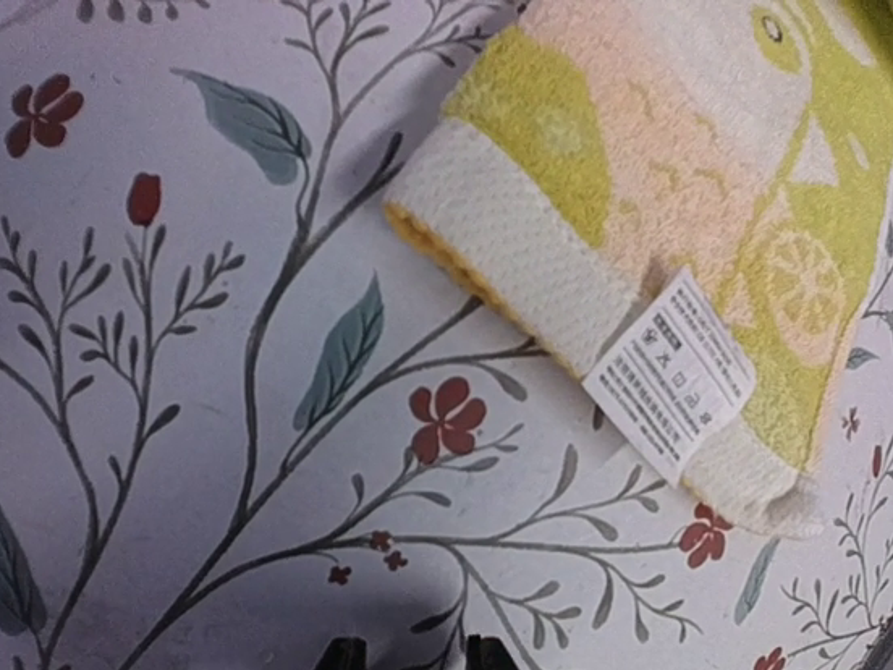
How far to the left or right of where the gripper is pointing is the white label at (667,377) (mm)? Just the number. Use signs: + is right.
46
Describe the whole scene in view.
A folded terry towel with a fruit pattern lies on a pale surface printed with branches, leaves and flowers. A printed tag sticks out from the towel's edge. Two dark tips, probably the gripper's, show at the bottom of the photo.
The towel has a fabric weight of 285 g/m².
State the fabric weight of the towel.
285 g/m²
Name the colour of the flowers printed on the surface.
The printed flowers are dark red.
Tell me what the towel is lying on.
The towel is lying on a flat surface with a floral print.
